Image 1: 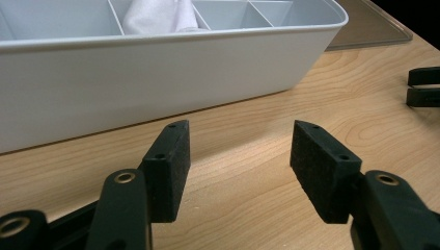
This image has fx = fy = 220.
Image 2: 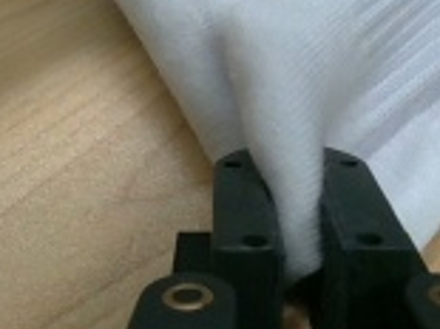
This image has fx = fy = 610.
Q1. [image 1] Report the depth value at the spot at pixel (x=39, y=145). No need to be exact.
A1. 14 centimetres.

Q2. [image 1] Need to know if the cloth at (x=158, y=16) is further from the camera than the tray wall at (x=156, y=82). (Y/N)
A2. Y.

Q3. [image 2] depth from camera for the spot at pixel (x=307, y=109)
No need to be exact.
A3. 9 centimetres.

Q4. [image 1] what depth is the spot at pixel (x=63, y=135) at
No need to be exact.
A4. 14 centimetres.

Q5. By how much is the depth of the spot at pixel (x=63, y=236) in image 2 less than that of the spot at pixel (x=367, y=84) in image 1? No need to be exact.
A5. 18 centimetres.

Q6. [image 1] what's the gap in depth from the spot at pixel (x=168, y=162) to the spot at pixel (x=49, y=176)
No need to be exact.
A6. 6 centimetres.

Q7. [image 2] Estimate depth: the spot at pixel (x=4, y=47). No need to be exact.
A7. 12 centimetres.

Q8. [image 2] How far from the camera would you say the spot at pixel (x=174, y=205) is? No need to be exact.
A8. 11 centimetres.

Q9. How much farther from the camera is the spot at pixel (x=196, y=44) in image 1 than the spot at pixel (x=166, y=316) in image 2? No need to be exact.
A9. 6 centimetres.

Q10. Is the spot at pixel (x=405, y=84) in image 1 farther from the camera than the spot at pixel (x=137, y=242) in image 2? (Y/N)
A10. Y.

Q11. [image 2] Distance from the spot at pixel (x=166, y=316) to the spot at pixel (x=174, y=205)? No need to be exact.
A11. 5 centimetres.

